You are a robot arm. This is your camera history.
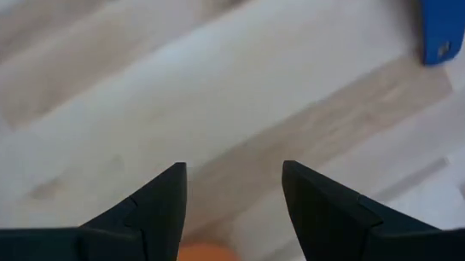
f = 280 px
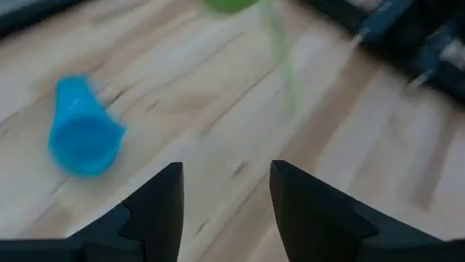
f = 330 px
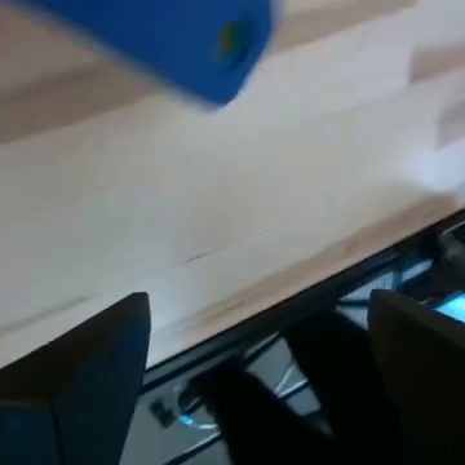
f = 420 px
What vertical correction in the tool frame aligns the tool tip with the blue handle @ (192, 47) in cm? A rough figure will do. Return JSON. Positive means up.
{"up_cm": 6}
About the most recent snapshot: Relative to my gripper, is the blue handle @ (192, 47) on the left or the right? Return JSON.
{"value": "left"}
